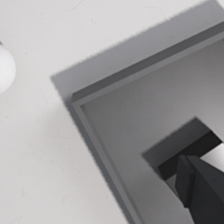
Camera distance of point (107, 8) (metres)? approx. 0.356 m
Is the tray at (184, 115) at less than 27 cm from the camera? no
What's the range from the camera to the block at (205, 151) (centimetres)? approx. 38.5 cm
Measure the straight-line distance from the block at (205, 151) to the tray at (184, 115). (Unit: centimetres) approx. 4.6 cm
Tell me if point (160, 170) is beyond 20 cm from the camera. yes
